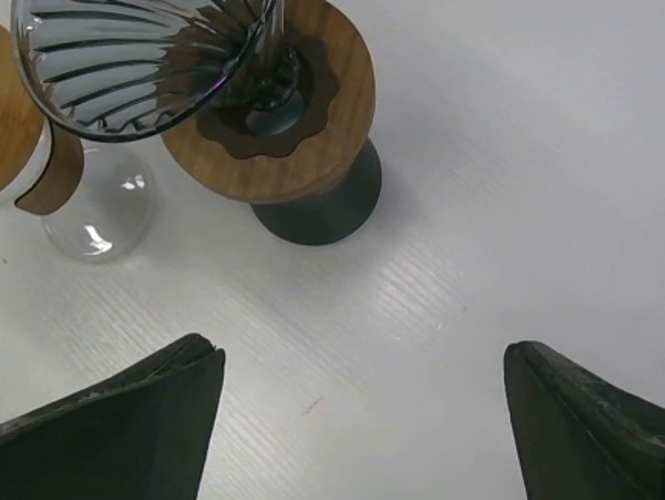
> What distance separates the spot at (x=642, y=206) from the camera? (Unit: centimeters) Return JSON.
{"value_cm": 37.6}
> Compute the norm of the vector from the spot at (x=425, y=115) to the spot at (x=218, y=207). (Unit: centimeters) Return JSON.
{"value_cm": 15.4}
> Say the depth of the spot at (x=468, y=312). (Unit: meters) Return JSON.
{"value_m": 0.379}
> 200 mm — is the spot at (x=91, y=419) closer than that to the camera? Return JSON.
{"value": true}
